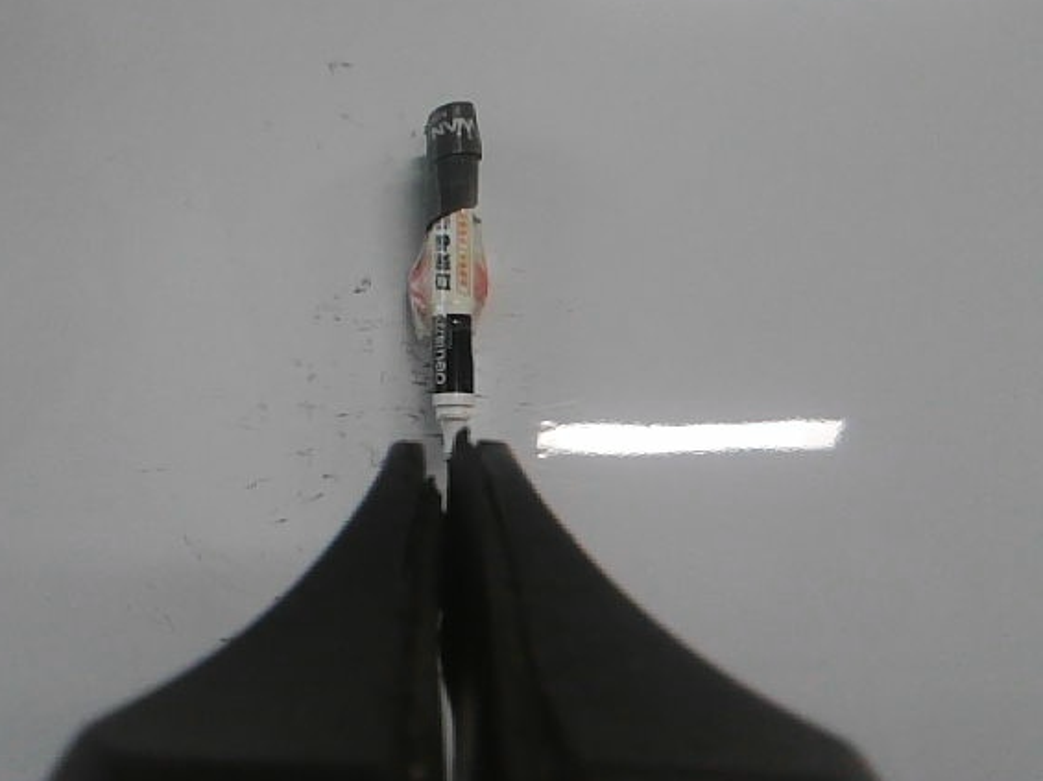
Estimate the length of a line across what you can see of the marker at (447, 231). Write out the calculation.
Actual span ≈ 12.7 cm
Edges: (447, 104), (447, 455)
Span in pixels = 455 − 104 = 351 px
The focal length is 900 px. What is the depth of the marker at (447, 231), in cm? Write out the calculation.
Distance from the camera = focal length × actual span ÷ span in pixels = 900 × 12.7 ÷ 351 = 32.6 cm
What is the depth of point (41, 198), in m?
0.357
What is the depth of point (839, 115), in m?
0.360
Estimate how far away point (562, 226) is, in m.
0.353
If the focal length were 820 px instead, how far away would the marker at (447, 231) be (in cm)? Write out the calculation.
Distance from the camera = focal length × actual span ÷ span in pixels = 820 × 12.7 ÷ 351 = 29.7 cm
